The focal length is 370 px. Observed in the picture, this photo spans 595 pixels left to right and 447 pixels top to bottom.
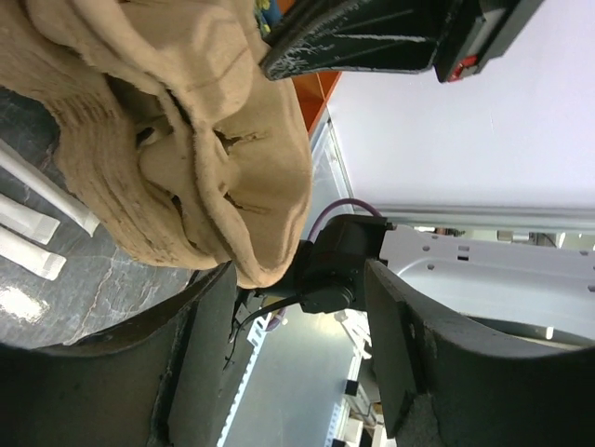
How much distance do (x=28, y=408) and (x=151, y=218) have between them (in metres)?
0.137

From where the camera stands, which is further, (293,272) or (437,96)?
(437,96)

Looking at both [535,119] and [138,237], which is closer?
[138,237]

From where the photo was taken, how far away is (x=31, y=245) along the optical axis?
197 millimetres

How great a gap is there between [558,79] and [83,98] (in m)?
0.520

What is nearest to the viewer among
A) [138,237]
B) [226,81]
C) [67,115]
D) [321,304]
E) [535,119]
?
[226,81]

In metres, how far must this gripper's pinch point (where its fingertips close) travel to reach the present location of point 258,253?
0.043

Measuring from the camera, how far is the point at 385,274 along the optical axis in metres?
0.125

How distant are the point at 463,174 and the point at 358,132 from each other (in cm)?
19.0

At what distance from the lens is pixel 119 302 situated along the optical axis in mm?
254

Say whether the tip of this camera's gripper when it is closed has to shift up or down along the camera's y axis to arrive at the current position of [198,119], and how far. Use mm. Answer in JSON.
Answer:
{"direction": "up", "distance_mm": 55}

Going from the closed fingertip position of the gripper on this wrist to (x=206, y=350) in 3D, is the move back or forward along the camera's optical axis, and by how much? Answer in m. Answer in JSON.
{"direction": "back", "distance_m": 0.045}

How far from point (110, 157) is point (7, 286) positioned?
9.9cm

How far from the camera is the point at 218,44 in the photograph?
0.135 m

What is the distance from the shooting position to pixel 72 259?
22.2 centimetres

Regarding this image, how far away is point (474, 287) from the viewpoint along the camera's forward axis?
283 mm

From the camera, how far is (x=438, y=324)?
0.083m

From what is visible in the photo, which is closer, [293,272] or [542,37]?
[293,272]

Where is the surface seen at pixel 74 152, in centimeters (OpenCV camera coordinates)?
(-10.7, -3.4, 16.9)

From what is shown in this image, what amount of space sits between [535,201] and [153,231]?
63.5 cm

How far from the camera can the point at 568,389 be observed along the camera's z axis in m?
0.039

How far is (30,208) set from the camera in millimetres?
199

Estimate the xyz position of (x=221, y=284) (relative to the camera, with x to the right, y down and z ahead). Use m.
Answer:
(-0.027, 0.020, 0.122)

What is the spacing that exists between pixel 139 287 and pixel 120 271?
2.3 centimetres

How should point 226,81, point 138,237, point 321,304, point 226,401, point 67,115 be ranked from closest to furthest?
point 226,81 → point 67,115 → point 138,237 → point 321,304 → point 226,401

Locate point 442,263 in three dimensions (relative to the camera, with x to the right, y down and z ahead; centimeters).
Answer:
(11.2, 3.1, 29.4)

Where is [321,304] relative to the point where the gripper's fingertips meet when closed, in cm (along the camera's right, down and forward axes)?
(1.8, 5.4, 18.1)
